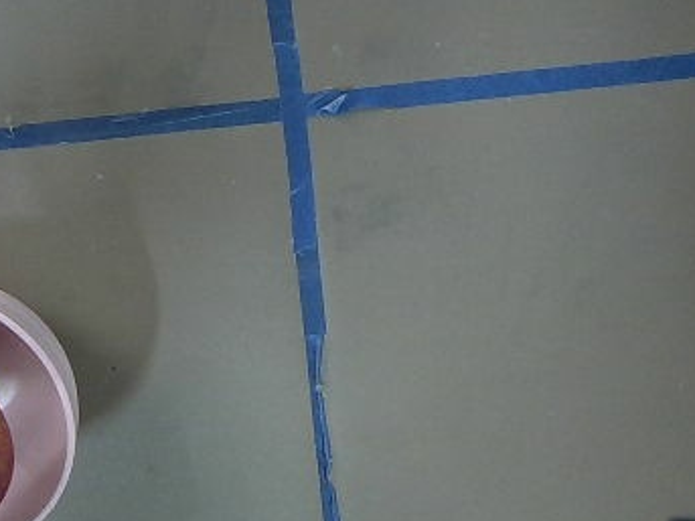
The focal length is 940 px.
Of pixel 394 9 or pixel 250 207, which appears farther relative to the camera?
pixel 250 207

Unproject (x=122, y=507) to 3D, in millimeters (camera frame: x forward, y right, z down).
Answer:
(442, -105, 115)

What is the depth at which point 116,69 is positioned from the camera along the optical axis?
1.236ft

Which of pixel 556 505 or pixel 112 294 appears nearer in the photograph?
pixel 112 294

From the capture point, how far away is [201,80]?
0.379 m

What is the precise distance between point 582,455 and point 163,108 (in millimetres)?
241

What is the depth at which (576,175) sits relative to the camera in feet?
1.290

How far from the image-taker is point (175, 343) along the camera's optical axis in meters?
0.416

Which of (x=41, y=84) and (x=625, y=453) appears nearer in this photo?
(x=41, y=84)

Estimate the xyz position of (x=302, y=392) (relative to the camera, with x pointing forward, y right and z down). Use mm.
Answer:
(424, -20, 59)

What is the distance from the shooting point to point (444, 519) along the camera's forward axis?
446 mm

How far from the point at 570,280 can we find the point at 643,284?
0.031 m

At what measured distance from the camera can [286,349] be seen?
16.43 inches

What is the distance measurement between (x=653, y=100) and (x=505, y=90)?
60 millimetres

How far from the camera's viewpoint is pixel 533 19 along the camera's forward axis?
1.224 ft

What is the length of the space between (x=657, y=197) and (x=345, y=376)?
0.153 metres

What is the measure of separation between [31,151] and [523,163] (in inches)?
8.08

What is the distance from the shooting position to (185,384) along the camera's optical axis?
0.422 m

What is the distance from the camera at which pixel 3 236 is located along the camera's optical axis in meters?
0.399

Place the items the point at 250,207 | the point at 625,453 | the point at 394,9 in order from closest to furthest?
1. the point at 394,9
2. the point at 250,207
3. the point at 625,453

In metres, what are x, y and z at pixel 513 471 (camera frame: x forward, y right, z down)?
(0.438, 0.075, 0.095)

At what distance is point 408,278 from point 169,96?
12.7cm

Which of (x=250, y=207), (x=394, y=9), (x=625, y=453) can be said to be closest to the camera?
(x=394, y=9)
